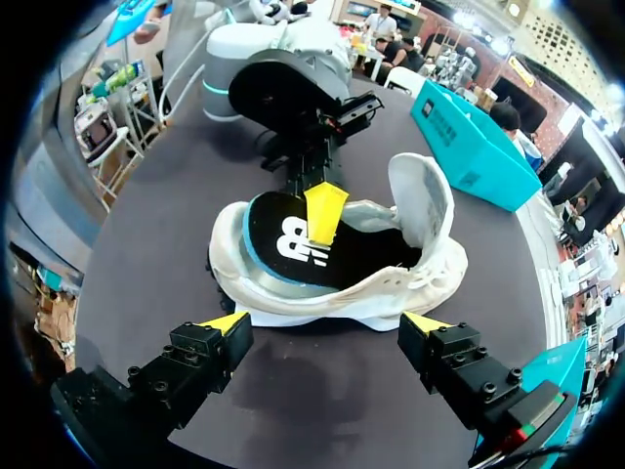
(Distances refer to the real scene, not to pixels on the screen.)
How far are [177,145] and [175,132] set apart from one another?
2.53 inches

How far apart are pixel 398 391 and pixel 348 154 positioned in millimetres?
372

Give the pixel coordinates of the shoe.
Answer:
[410,263]

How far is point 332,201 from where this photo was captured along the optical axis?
0.136 metres

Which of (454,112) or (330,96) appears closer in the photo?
(330,96)

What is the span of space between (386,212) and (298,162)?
8.5cm

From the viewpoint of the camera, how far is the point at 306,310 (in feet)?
0.435

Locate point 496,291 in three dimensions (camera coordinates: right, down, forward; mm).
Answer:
(310, 94, 271)

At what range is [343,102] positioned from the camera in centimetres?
15.3

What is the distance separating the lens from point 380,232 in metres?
0.170

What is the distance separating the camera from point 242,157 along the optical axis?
300mm

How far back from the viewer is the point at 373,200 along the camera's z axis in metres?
0.304

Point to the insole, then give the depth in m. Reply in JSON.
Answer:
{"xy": [289, 240], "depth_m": 0.126}

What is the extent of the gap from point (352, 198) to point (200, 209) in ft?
0.712

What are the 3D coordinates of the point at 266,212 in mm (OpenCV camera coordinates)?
(-36, -17, 119)

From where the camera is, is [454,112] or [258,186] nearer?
[258,186]

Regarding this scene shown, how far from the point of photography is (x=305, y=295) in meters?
0.137

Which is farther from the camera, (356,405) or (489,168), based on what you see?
(489,168)

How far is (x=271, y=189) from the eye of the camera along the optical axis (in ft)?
0.913
